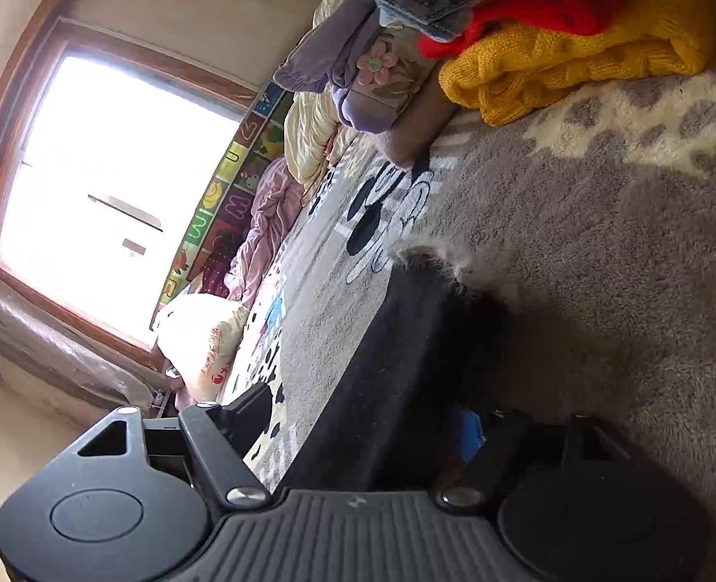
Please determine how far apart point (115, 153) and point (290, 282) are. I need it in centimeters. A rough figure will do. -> 157 centimeters
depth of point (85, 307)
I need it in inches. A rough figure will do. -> 66 inches
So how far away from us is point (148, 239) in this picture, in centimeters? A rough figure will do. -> 167 centimeters
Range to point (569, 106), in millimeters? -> 148 millimeters
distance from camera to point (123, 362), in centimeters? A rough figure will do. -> 172 centimeters
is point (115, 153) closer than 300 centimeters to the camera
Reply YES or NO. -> YES
